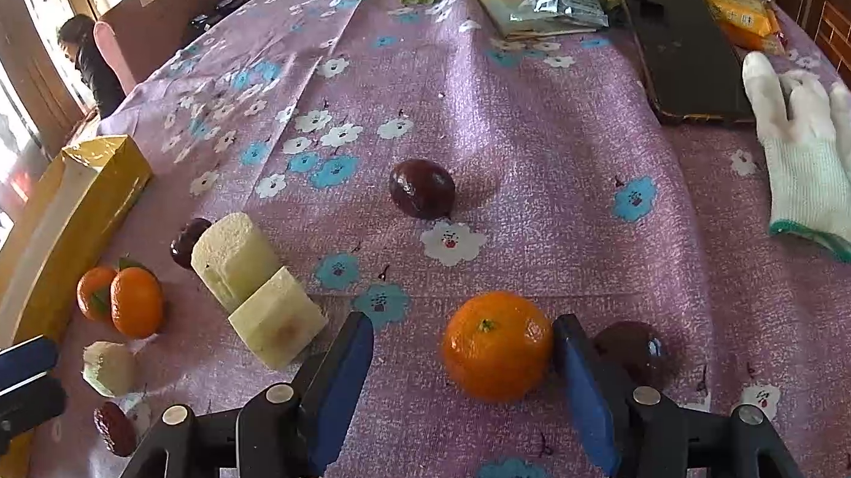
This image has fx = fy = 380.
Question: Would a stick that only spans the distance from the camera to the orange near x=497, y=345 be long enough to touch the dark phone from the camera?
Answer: No

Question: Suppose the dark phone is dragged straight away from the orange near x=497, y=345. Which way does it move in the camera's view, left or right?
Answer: Right

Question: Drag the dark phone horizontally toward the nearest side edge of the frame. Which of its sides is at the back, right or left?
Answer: Left

